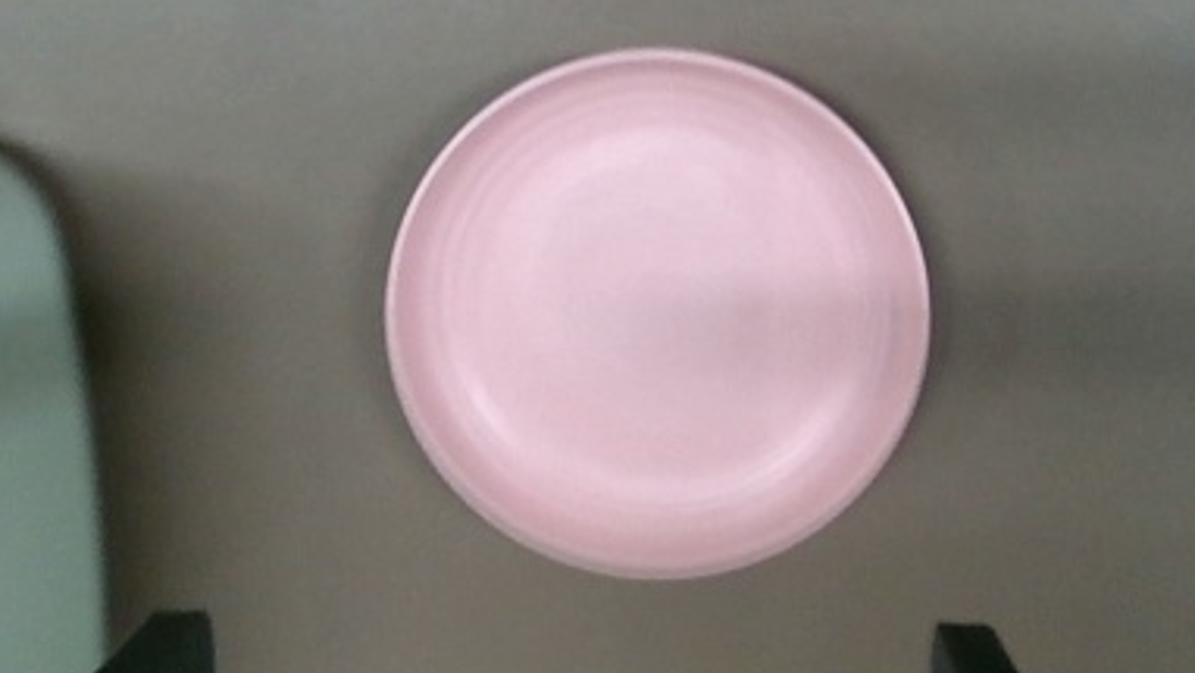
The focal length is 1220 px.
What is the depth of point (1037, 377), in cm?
46.0
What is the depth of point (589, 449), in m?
0.461
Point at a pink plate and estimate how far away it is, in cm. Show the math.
Location: (658, 295)
Endpoints: (389, 314), (927, 314)
Span in pixels = 927 - 389 = 538 px
Physical span ≈ 19.7 cm
Depth = focal length * physical span / span in pixels = 1220 * 19.7 / 538 = 44.7 cm
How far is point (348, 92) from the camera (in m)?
0.450
